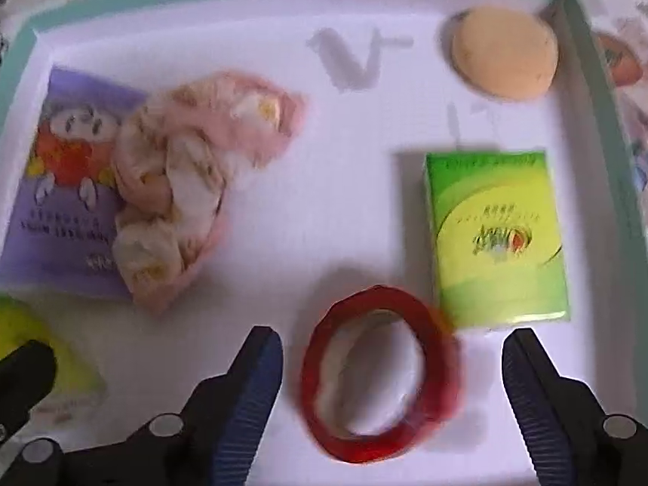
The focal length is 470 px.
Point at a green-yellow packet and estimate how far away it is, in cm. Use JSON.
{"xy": [499, 248], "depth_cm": 15.2}
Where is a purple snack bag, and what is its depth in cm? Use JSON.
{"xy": [67, 201], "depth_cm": 14.9}
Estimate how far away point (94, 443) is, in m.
0.145
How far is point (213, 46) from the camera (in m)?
0.205
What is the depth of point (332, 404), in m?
0.139
